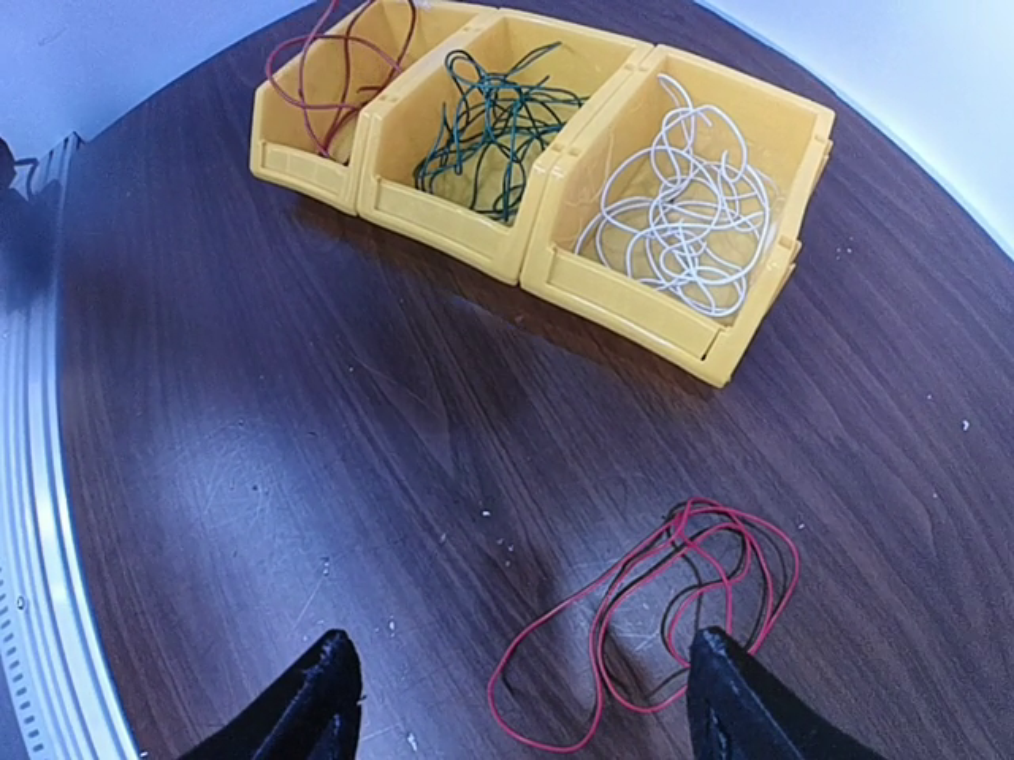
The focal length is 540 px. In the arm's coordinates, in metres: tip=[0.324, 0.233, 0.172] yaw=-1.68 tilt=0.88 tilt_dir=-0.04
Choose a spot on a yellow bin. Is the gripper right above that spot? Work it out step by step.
Yellow bin: pixel (786, 130)
Where the gripper would land: (554, 640)
Error right in the image ~ 0.157 m
Error up in the image ~ 0.261 m
Image right, in the arm's axes = (cos(yaw), sin(yaw)) = (cos(-1.68), sin(-1.68)) = (-0.109, -0.994)
Image up, in the arm's axes = (-sin(yaw), cos(yaw)) = (0.994, -0.109)
Move = error right * image right + error up * image up = 0.157 * (-0.109, -0.994) + 0.261 * (0.994, -0.109) = (0.242, -0.185) m
New position = tip + move = (0.324, 0.233) + (0.242, -0.185) = (0.566, 0.048) m
Length of the move = sqrt(0.242**2 + (-0.185)**2) = 0.305 m
Lined up (within 0.02 m)? 0.305 >= 0.02, so no
